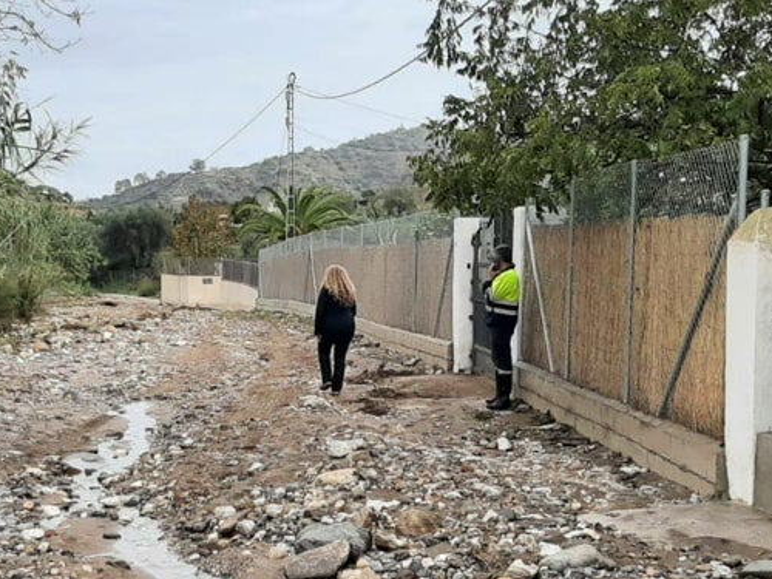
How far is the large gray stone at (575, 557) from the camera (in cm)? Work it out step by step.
Edge pixels: (541, 564), (603, 554)
Real span ≈ 34.3 cm
Span in the image = sqrt((603 - 541)^2 + (564 - 554)^2) = 63 px
Focal length ≈ 1170 px
Depth = focal length * real span / span in the image = 1170 * 34.3 / 63 = 637.0 cm
